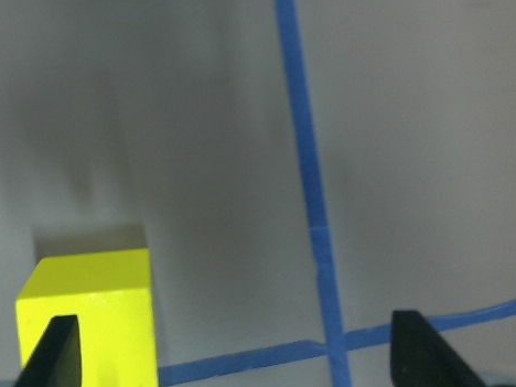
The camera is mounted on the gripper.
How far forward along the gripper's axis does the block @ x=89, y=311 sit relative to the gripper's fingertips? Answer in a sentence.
Looking down the gripper's axis, the fingertips are behind the block @ x=89, y=311 by 2.8 cm.
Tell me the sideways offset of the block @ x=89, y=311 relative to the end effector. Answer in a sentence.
The lateral shift required before the jaws line up with the block @ x=89, y=311 is 5.1 cm left.
